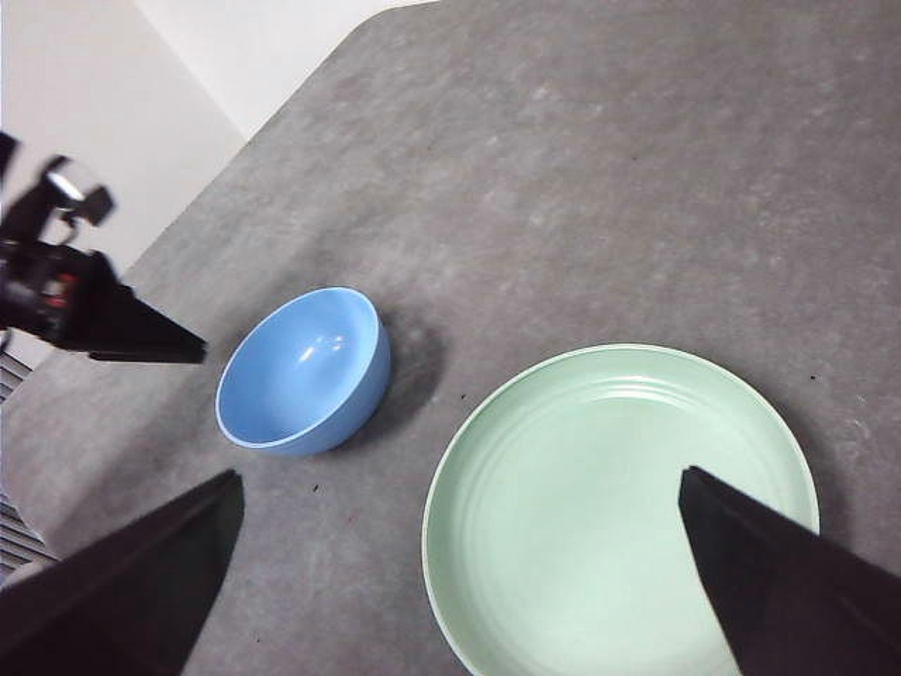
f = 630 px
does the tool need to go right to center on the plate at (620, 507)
yes

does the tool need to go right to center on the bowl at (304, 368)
no

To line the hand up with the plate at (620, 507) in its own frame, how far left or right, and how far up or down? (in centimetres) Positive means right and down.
8.4, 13.7

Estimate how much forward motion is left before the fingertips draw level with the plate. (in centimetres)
18.0

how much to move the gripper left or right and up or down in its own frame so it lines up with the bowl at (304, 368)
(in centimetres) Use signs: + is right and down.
-12.5, 13.5

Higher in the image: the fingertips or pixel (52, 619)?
the fingertips

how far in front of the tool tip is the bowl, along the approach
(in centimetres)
35.8

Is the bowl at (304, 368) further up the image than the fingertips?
yes

